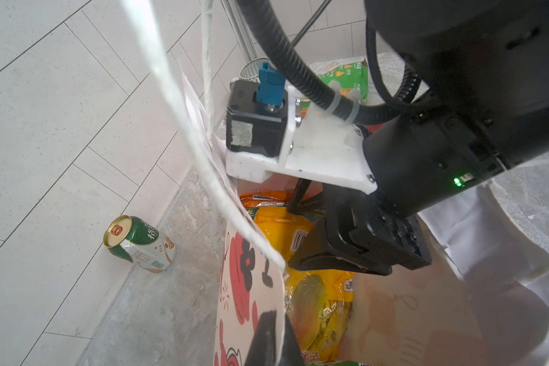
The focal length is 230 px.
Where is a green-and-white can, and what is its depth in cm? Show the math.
Pixel: (132, 240)
Endpoints: (108, 228), (173, 257)
Size in pixels = sqrt((173 - 108)**2 + (257 - 228)**2) = 71 px
Physical size ~ 12.0 cm
Depth = focal length * physical size / size in pixels = 230 * 12.0 / 71 = 38.9 cm
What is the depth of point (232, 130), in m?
0.131
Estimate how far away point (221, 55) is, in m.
0.683
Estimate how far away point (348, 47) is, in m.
0.671
